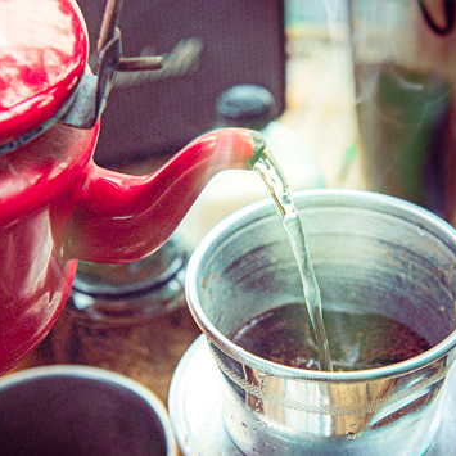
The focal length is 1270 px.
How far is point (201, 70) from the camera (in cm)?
52.5
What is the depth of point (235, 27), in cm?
51.5
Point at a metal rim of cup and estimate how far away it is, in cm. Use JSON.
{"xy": [347, 202], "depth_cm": 35.9}
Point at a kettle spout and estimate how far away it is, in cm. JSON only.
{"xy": [152, 198], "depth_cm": 31.7}
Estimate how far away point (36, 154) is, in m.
0.297
